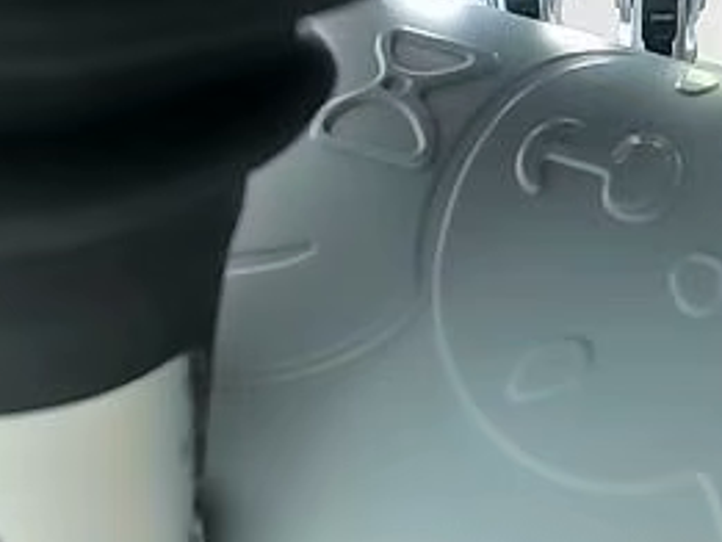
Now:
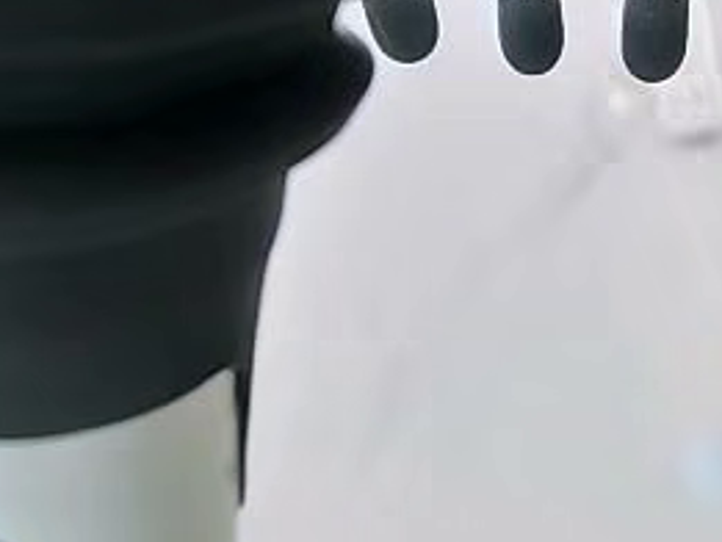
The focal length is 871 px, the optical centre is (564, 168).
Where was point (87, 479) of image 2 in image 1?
on the gripper
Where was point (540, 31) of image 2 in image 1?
moved
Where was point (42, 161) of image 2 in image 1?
on the gripper
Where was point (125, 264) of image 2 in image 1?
on the gripper
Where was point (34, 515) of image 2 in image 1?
on the gripper
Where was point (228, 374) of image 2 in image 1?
on the gripper
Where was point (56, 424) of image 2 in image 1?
on the gripper
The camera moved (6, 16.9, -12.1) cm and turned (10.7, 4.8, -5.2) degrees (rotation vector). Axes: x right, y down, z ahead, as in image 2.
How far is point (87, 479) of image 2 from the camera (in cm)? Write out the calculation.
Same point in image 1: it moves with the camera, so can't triangulate
Estimated depth ≈ 6.6 cm
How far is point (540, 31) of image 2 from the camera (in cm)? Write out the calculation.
Same point in image 1: it moved, so can't triangulate
Estimated depth ≈ 17.7 cm
